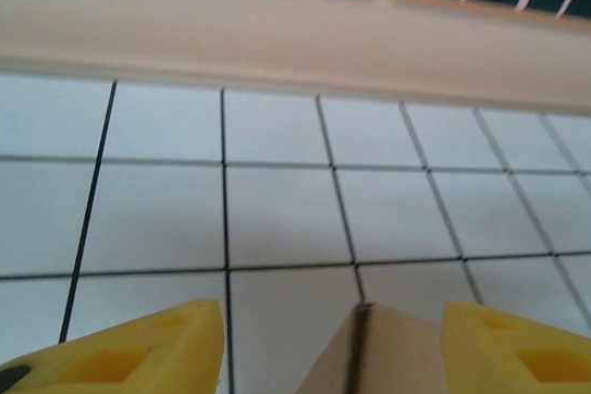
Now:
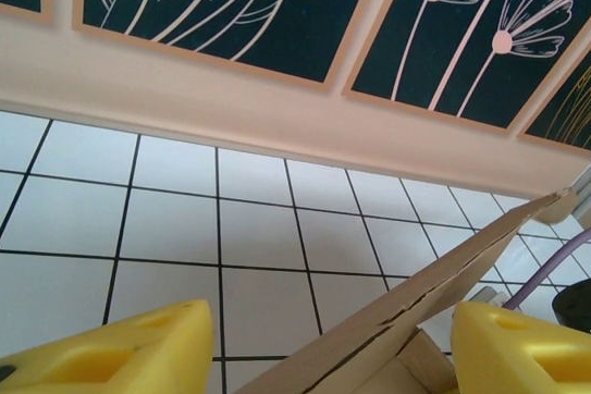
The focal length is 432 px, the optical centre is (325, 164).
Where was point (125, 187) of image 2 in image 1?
[93, 160]
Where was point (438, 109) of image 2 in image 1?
[531, 6]
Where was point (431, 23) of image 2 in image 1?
out of view
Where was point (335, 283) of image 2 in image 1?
[395, 277]
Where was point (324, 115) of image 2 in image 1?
[368, 31]
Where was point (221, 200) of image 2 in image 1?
[228, 167]
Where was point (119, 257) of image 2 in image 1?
[79, 271]
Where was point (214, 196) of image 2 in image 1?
[219, 161]
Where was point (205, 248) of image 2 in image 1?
[205, 242]
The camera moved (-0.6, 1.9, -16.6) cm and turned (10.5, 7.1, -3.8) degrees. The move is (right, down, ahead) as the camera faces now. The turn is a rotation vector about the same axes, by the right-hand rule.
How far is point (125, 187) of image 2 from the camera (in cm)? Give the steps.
In image 1: (93, 160)
Lens distortion: small
With the camera's turn undone = (93, 160) rotated by (-10.5, -7.1, 3.8) degrees = (13, 224)
Disparity in x = 13 - 125 = -112 px
Pixels from centre = 13 - 325 = -312 px
Depth = (focal length × move right - pixels from centre × move ahead) / disparity = (432 × (-0.6) - (-312) × (-16.6)) / (-112) = (-259.2 - 5179.2) / (-112) = -5438.4 / (-112) = 48.6 cm
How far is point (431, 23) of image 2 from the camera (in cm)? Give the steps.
In image 1: out of view, so can't triangulate
Depth ≈ 58.6 cm
